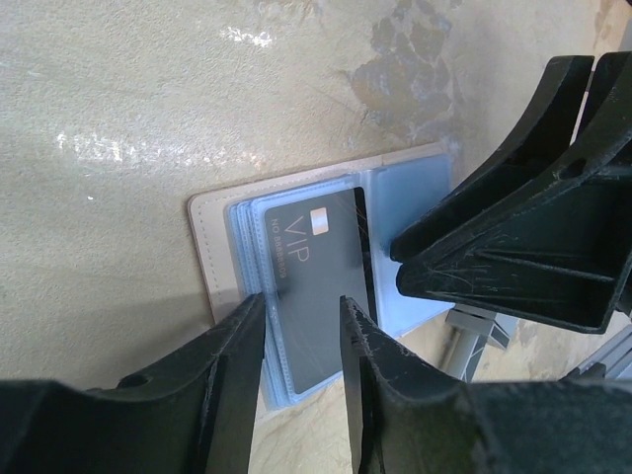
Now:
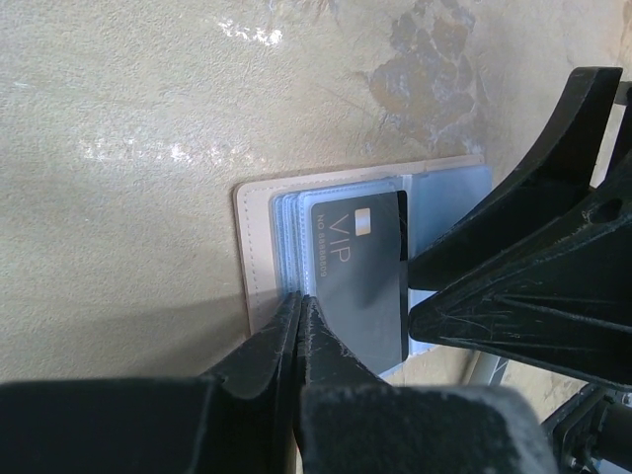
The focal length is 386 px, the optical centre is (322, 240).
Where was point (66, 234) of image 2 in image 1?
[71, 210]
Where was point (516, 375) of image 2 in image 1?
[494, 365]
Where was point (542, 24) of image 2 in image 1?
[516, 31]
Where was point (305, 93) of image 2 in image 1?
[291, 88]
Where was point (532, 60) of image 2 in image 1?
[507, 64]
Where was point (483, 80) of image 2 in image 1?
[459, 81]
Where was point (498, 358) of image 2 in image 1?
[475, 341]
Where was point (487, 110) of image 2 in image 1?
[463, 109]
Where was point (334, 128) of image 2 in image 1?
[318, 122]
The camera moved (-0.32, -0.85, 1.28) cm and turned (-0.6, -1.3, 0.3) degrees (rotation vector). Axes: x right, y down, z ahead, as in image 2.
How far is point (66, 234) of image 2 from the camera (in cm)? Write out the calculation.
Match in image 1: (71, 210)
Lens distortion: small
Without the rotation = (71, 210) rotated by (0.6, 1.3, -0.3) degrees = (83, 208)
Parallax in y = 208 - 234 = -26 px
Pixels from centre = 208 - 240 = -32 px
Depth = (focal length * move down - pixels from centre * move ahead) / parallax = (386 * (-0.85) - (-32) * 1.28) / (-26) = (-328.1 - (-40.96)) / (-26) = -287.14 / (-26) = 11.0 cm
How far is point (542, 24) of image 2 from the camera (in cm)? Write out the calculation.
Match in image 1: (516, 31)
Lens distortion: small
Without the rotation = (516, 31) rotated by (0.6, 1.3, -0.3) degrees = (527, 22)
Parallax in x = 527 - 542 = -15 px
Pixels from centre = 527 - 322 = 205 px
Depth = (focal length * move right - pixels from centre * move ahead) / parallax = (386 * (-0.32) - 205 * 1.28) / (-15) = (-123.52 - 262.4) / (-15) = -385.92 / (-15) = 25.7 cm
